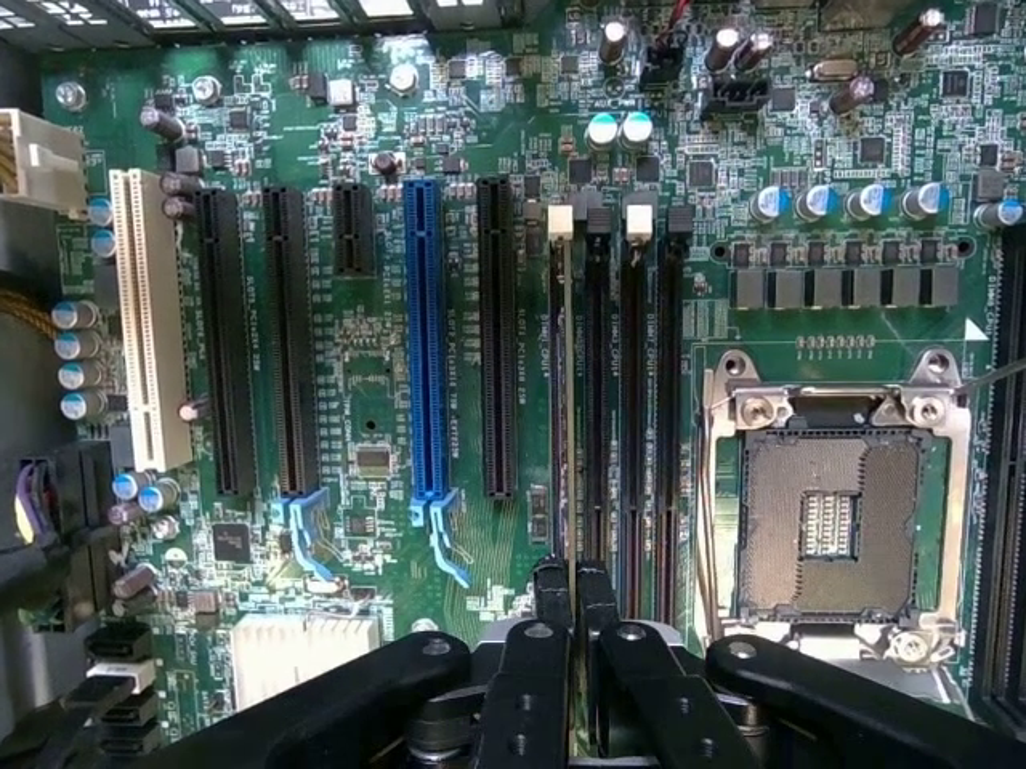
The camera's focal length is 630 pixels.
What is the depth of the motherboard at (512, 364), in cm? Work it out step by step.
True size ≈ 27.1 cm
Edges: (61, 380), (998, 348)
Apparent size = √((998 - 61)² + (380 - 348)²) = 938 px
Distance = focal length · true size / apparent size = 630 · 27.1 / 938 = 18.2 cm
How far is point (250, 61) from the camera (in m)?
0.180
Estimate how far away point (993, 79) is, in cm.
16.7
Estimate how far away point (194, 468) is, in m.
0.197
